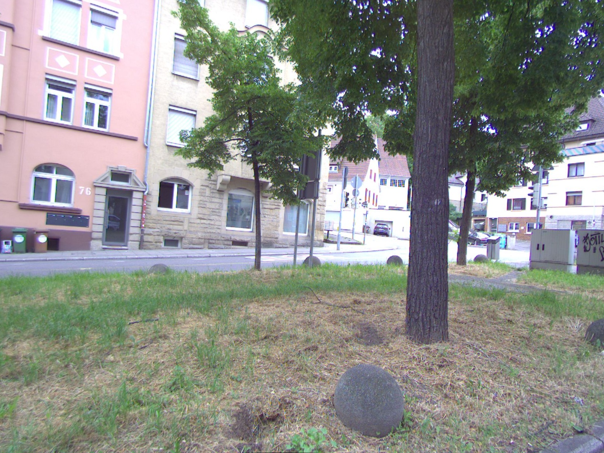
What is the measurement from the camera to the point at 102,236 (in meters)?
15.8

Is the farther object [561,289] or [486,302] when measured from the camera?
[561,289]

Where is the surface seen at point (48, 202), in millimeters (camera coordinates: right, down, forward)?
(-10328, -941, 14684)

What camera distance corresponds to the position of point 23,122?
553 inches

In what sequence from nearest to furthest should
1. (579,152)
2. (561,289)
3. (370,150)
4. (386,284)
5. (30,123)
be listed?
(370,150) < (386,284) < (561,289) < (30,123) < (579,152)

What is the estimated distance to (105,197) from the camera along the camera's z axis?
1592cm

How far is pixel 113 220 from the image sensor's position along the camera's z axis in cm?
1613

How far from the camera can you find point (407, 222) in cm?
404

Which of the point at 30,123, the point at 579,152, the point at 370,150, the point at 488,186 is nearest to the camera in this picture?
the point at 370,150

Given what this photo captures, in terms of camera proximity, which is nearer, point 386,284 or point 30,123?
point 386,284

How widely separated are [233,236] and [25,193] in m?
8.88

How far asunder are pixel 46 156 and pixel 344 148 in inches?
549

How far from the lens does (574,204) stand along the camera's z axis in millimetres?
42211

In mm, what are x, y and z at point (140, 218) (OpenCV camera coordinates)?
(-7249, -332, 16364)

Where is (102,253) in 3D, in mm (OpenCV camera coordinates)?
(-7537, 981, 13681)

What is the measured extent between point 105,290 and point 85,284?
0.52 meters

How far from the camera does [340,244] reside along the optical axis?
70.7ft

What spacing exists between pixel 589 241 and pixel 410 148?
10.9m

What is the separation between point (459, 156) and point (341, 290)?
7.72 metres

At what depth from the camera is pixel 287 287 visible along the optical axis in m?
6.03

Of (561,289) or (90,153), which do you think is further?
(90,153)

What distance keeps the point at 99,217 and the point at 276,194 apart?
10.9 meters

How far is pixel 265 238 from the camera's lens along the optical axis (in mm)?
19724
